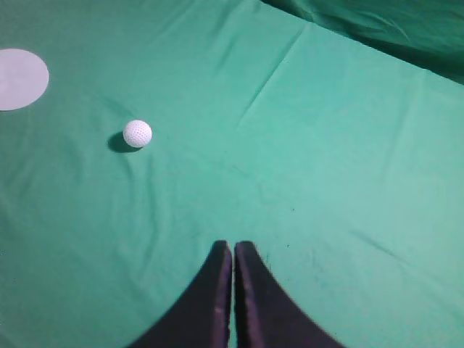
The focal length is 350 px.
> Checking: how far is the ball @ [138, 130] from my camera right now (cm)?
I'd estimate 51.7 centimeters.
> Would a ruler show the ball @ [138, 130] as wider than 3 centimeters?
yes
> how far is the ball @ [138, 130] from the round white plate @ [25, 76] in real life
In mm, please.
approx 252 millimeters
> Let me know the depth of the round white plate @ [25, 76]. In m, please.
0.607 meters.
